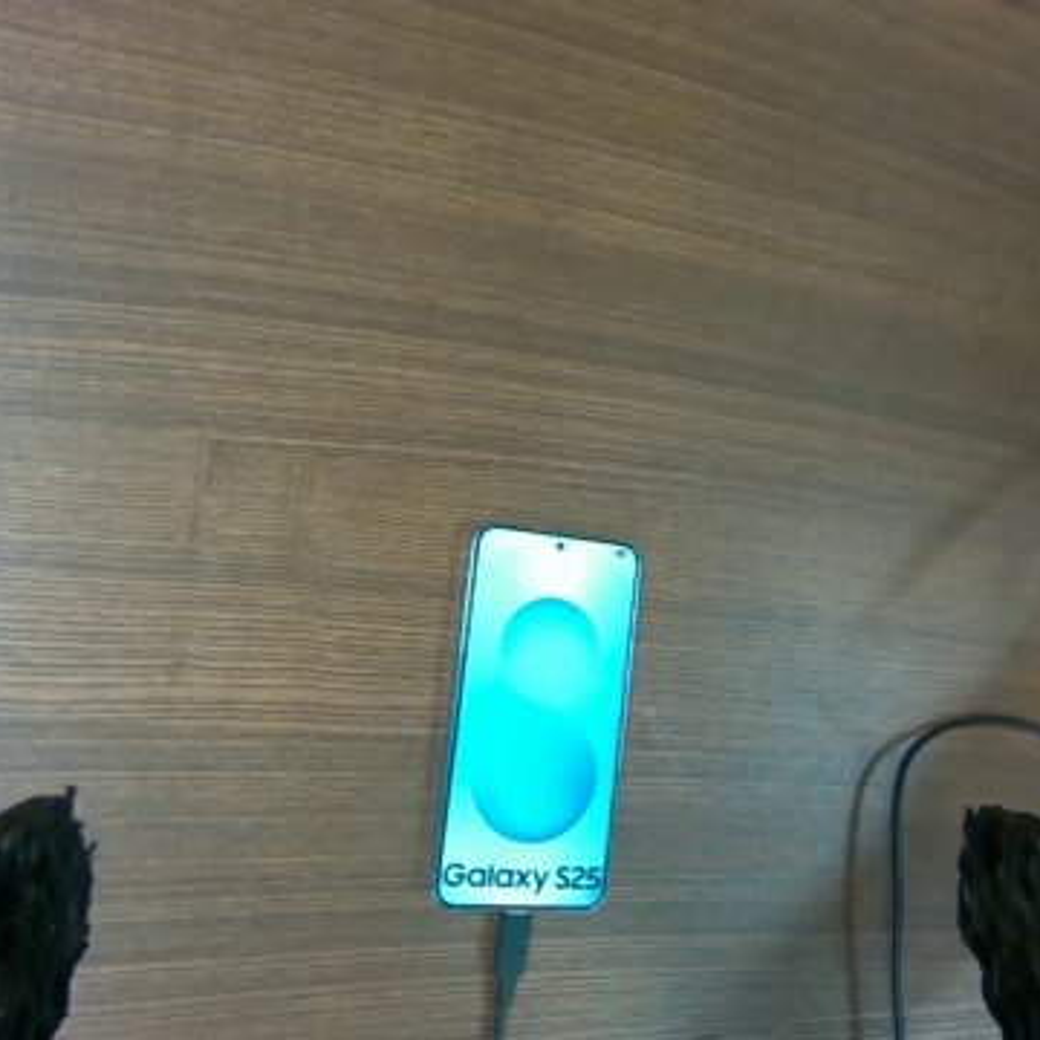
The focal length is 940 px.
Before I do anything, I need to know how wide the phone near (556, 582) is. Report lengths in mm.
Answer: 68 mm
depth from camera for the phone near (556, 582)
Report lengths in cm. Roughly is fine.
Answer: It's 37 cm away.
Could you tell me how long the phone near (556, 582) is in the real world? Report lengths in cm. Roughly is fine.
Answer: Roughly 14 cm.
